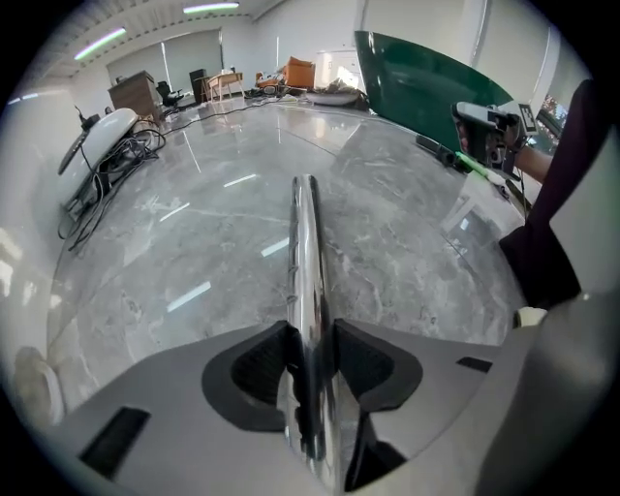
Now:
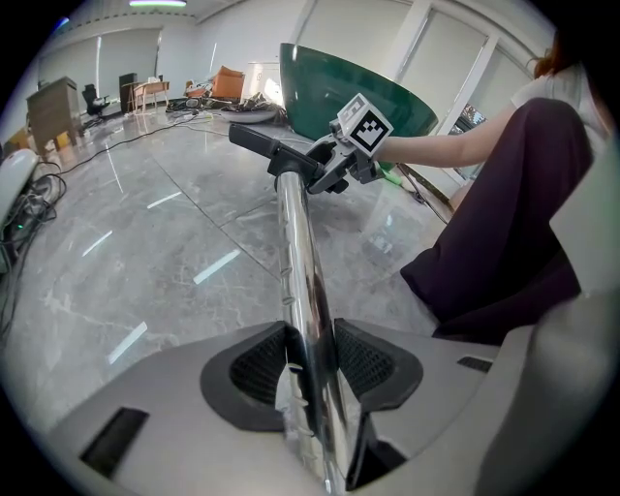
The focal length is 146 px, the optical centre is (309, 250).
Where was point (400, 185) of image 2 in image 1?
[485, 177]
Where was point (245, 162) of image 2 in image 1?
[349, 130]
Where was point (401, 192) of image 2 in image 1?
[486, 184]
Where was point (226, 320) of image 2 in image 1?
[376, 228]
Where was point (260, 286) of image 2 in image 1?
[398, 211]
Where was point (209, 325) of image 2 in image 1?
[361, 228]
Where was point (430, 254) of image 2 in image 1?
[522, 229]
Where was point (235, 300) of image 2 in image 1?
[381, 216]
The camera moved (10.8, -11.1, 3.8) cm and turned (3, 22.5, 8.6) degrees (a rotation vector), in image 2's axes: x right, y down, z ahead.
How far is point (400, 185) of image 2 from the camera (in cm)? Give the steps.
Match in image 1: (485, 177)
Lens distortion: too large to triangulate
Depth ~ 89.5 cm
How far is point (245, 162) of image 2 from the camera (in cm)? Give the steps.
Match in image 1: (349, 130)
Lens distortion: too large to triangulate
Depth ~ 40.5 cm
